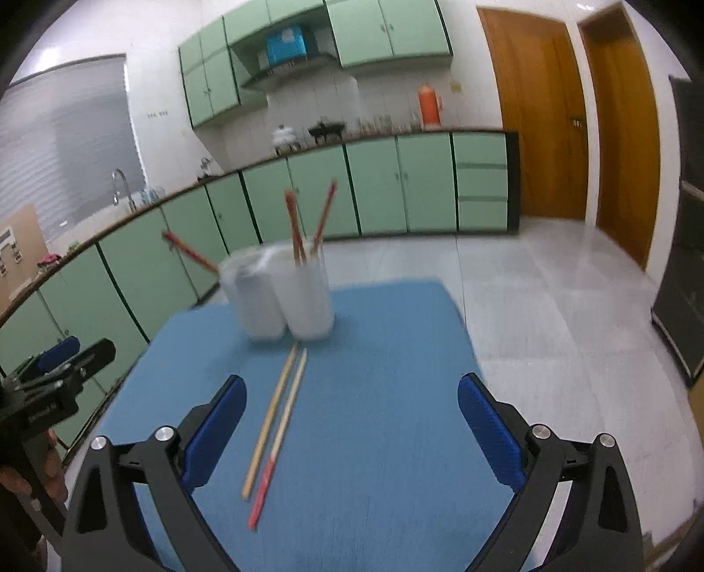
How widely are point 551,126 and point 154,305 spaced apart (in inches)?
126.98

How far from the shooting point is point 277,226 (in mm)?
2171

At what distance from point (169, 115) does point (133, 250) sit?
1514 mm

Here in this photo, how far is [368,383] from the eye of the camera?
292 millimetres

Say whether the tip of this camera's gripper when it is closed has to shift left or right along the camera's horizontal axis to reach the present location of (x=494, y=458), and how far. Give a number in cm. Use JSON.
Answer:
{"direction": "right", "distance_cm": 4.5}

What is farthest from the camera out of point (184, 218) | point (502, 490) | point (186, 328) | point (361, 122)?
point (361, 122)

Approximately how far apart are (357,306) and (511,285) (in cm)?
113.0

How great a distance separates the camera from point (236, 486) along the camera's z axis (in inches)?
7.84

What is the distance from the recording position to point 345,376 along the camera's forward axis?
1.008ft

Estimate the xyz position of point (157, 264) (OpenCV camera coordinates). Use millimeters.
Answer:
(-1148, -207, 1288)

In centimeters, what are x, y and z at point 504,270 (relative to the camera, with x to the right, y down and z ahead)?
(85.1, -16.2, 133.9)

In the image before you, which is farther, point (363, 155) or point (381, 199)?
point (381, 199)

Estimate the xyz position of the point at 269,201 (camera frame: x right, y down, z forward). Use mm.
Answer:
(-676, -803, 2044)

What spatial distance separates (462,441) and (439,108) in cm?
196.3

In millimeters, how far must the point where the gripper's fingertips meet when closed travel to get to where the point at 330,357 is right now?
214

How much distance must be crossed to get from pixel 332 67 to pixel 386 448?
2.531 m

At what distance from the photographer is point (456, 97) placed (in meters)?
1.608

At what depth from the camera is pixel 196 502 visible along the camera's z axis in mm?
180

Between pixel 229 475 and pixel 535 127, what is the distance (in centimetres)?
266.1

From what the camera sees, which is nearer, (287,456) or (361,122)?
(287,456)

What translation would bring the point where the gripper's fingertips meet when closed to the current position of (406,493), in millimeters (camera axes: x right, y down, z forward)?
(44, 125, 49)

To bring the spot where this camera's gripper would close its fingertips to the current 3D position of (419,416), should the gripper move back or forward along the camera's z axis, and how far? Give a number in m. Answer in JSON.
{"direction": "forward", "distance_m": 0.114}

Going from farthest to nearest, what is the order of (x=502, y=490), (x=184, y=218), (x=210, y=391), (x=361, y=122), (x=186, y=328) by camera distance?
(x=361, y=122) → (x=184, y=218) → (x=186, y=328) → (x=210, y=391) → (x=502, y=490)

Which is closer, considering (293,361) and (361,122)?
(293,361)

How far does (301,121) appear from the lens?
205.9 cm

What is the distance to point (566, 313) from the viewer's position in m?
0.953

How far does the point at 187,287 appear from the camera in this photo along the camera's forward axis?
4.987 feet
